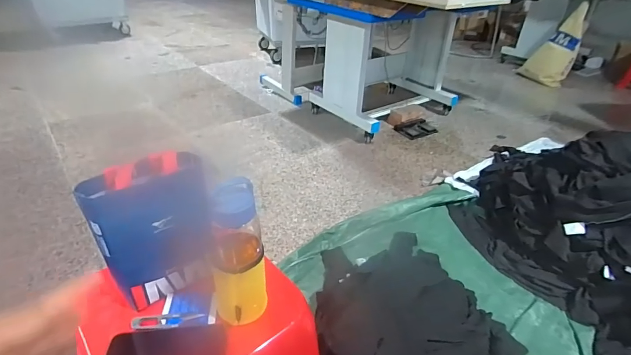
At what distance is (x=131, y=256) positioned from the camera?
52.3 centimetres

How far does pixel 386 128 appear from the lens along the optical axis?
212.5cm

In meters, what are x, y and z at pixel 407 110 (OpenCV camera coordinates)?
(0.521, -0.382, 2.082)

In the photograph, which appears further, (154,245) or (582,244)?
(582,244)

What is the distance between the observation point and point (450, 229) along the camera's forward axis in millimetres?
1423

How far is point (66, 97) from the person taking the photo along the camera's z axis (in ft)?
7.53

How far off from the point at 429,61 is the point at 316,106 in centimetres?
72.0

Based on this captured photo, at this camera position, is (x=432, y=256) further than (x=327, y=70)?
No

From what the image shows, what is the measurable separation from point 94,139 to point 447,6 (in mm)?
1777

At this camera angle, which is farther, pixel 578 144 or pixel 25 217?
pixel 25 217

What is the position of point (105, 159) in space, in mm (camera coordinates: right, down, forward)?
(-1011, -88, 1761)

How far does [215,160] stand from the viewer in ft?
5.78

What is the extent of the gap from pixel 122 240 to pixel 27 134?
75.25 inches

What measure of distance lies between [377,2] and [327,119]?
0.79m

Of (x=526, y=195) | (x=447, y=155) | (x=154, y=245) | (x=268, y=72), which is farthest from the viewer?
(x=268, y=72)

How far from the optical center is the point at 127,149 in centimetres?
184.7

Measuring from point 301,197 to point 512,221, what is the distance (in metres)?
0.81

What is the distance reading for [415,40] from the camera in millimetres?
2162

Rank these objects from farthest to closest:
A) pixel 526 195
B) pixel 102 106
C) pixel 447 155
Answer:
pixel 102 106
pixel 447 155
pixel 526 195

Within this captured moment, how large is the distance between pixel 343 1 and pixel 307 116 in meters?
0.76

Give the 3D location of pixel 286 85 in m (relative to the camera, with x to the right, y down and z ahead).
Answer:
(-0.186, -0.591, 2.361)

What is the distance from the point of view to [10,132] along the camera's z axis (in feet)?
6.39

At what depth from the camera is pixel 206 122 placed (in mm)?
2109
